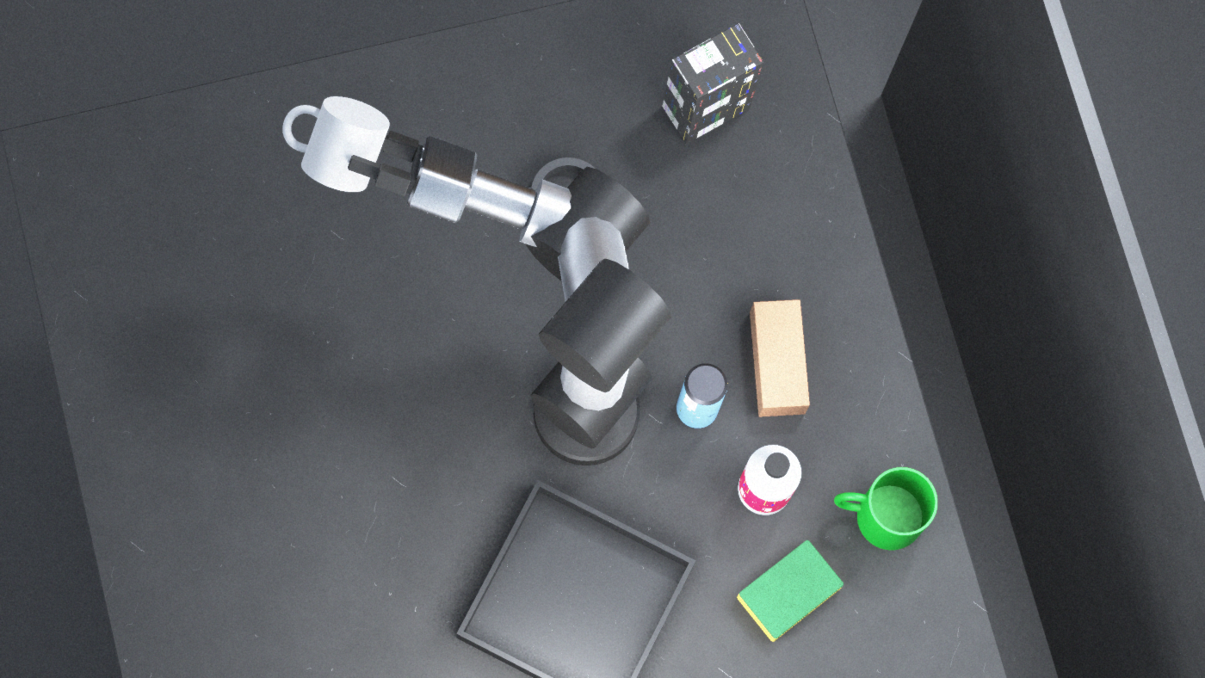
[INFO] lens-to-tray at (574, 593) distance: 3.40m
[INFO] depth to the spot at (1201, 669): 3.45m
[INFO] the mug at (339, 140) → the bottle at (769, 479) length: 0.67m
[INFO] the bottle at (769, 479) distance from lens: 3.33m
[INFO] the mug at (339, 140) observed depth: 3.11m
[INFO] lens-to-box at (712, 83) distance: 3.40m
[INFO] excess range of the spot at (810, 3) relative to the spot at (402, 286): 0.94m
